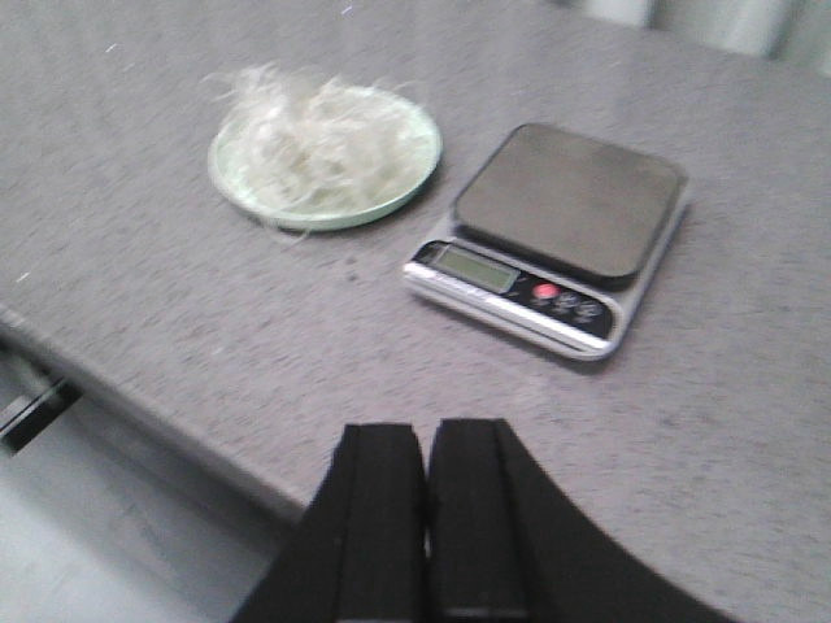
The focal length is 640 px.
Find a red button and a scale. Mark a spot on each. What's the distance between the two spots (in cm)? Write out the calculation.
Red button: pixel (547, 291), depth ~ 41.3 cm
Scale: pixel (547, 252), depth ~ 41.8 cm
Offset in the image plane ~ 2.6 cm
Depth offset = 41.8 - 41.3 = 0.5 cm
Total distance = sqrt(offset in the image plane**2 + depth offset**2) = sqrt(2.6**2 + 0.5**2) = 2.6 cm
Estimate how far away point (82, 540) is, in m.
1.180
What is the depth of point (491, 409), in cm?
37.7
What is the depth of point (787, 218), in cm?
50.1
